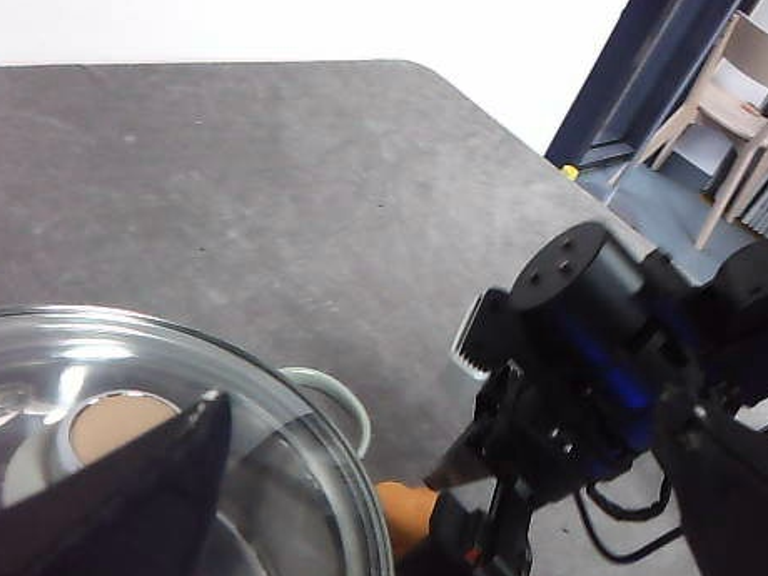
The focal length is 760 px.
how far do I still have to push forward to be even with the lid at (x=15, y=398)
(a) 18.4 centimetres (b) 6.1 centimetres (c) 10.6 centimetres (d) 3.5 centimetres
Answer: (a)
How much lateral travel brings the tool tip in line with the lid at (x=15, y=398)?
(a) right: 19.2 centimetres (b) left: 19.2 centimetres
Answer: (b)
